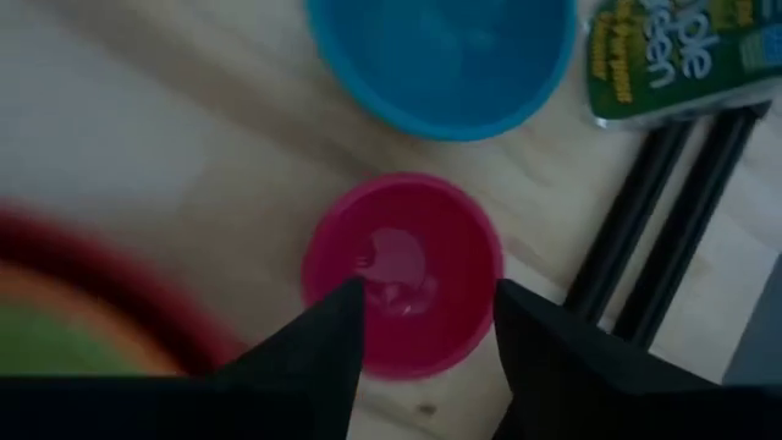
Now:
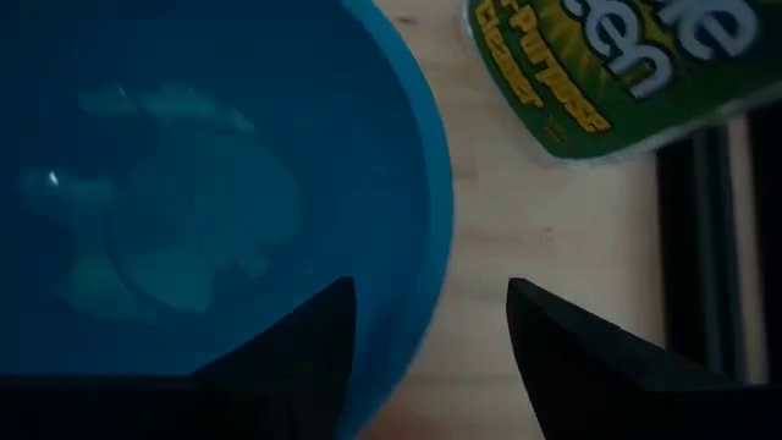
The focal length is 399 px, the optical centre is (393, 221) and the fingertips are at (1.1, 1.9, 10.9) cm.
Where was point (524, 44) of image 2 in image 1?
[614, 41]
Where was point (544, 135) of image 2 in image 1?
[598, 99]
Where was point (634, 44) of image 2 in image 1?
[664, 60]
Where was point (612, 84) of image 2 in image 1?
[644, 77]
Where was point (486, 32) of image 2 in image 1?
[597, 29]
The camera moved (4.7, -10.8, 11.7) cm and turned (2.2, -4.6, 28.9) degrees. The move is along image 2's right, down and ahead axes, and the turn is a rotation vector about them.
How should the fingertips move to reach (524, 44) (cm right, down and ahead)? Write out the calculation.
In image 1: (614, 41)
Lens distortion: too large to triangulate
Depth: about 14.1 cm
Right of the camera = (x - centre x) * depth / focal length = (524 - 393) * 14.1 / 399 = 4.6 cm
Down from the camera = (y - centre y) * depth / focal length = (44 - 221) * 14.1 / 399 = -6.3 cm
From the fingertips = (right, down, depth) - fingertips = (4.6, -6.3, 14.1) - (1.1, 1.9, 10.9) = (3.5, -8.2, 3.2) cm
Would closing now pinch that exact spot? no
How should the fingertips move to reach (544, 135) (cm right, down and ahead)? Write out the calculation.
In image 1: (598, 99)
Lens distortion: small
Without the rotation = (598, 99) rotated by (-2.2, 4.6, -28.9) degrees = (551, 17)
Parallax in y = 17 - 135 = -118 px
Pixels from centre = 17 - 221 = -204 px
Depth = (focal length * move down - pixels from centre * move ahead) / parallax = (399 * (-10.8) - (-204) * 11.7) / (-118) = (-4309.2 - (-2386.8)) / (-118) = -1922.4 / (-118) = 16.3 cm
Right of the camera = (x - centre x) * depth / focal length = (544 - 393) * 16.3 / 399 = 6.2 cm
Down from the camera = (y - centre y) * depth / focal length = (135 - 221) * 16.3 / 399 = -3.5 cm
From the fingertips = (right, down, depth) - fingertips = (6.2, -3.5, 16.3) - (1.1, 1.9, 10.9) = (5.1, -5.4, 5.4) cm
Would closing now pinch that exact spot? no
